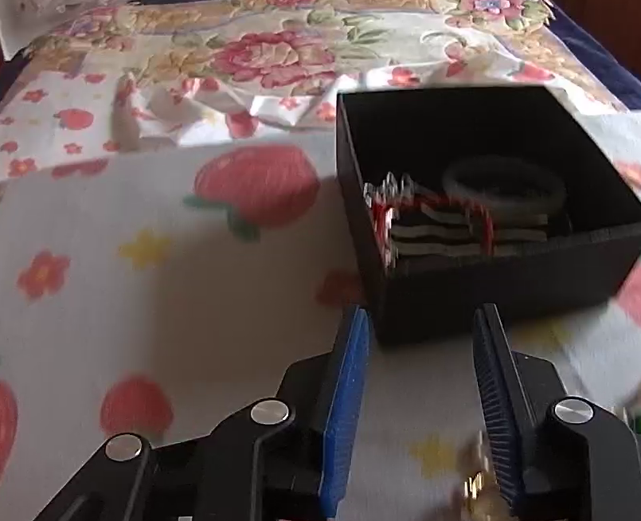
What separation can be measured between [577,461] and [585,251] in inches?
5.43

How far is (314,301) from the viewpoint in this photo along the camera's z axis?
0.772 feet

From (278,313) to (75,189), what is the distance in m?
0.173

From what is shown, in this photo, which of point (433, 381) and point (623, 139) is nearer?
point (433, 381)

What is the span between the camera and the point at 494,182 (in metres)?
0.266

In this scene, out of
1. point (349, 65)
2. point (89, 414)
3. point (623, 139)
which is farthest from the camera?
point (349, 65)

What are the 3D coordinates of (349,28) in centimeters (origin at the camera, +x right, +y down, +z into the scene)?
(5.6, -55.5, 108.9)

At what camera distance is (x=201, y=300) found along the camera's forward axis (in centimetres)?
23.8

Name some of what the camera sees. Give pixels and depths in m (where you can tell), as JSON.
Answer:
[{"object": "black open box", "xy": [591, 272], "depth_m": 0.193}, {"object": "floral bedspread", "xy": [304, 37], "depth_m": 1.066}, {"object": "ring-shaped bangle", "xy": [502, 180]}]

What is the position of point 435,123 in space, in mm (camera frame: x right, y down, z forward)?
(64, -77, 265)

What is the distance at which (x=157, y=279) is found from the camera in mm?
247

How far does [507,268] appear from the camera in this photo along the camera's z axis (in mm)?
178

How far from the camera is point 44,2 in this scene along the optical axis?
1.646 metres

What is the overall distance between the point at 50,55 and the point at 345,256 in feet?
3.519

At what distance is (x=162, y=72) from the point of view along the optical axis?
96.7 cm

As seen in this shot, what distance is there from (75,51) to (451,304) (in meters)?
1.128

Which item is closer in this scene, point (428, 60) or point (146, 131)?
point (146, 131)

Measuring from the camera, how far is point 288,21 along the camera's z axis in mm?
1126
